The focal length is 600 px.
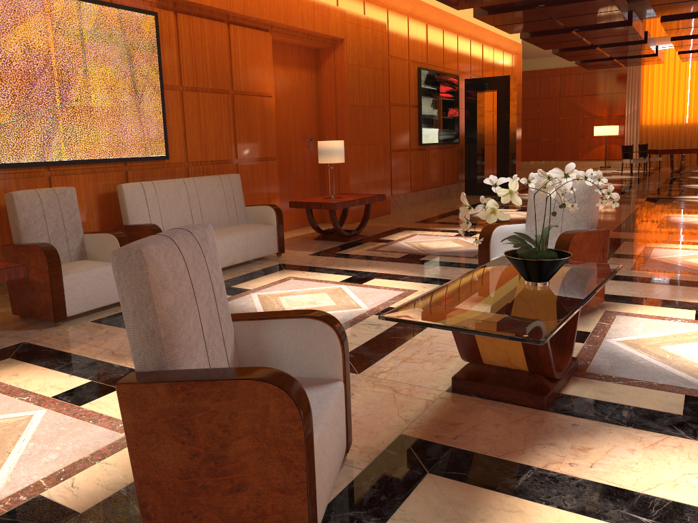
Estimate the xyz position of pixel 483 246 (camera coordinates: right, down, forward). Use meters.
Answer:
(1.00, 0.07, 4.50)

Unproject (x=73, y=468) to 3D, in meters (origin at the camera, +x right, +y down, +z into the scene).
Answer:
(-1.10, 0.92, 2.40)

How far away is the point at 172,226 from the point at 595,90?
20.3 m

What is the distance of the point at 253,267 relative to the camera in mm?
6208

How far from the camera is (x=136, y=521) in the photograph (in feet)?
6.71

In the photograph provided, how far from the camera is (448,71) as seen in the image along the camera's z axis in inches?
497

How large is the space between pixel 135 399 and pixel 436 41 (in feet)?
37.3

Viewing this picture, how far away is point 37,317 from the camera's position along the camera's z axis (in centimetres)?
439

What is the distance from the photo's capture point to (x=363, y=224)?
800 centimetres

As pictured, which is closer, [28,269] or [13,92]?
[28,269]

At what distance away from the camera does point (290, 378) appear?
176cm

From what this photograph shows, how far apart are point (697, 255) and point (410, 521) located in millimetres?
5307

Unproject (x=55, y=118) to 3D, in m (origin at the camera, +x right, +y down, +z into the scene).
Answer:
(-2.50, -1.01, 5.14)

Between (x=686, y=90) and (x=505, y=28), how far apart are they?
12588 mm

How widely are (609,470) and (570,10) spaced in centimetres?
944

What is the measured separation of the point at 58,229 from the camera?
4.75 metres

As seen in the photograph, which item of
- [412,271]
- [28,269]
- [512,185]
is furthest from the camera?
[412,271]

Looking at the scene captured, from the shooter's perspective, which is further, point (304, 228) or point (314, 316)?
point (304, 228)

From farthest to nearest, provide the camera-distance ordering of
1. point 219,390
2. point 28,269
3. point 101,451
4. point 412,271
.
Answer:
point 412,271
point 28,269
point 101,451
point 219,390

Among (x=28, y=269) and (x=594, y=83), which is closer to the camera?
(x=28, y=269)

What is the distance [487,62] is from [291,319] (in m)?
13.7

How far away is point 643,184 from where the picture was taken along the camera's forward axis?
14.4m

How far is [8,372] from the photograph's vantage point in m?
3.48
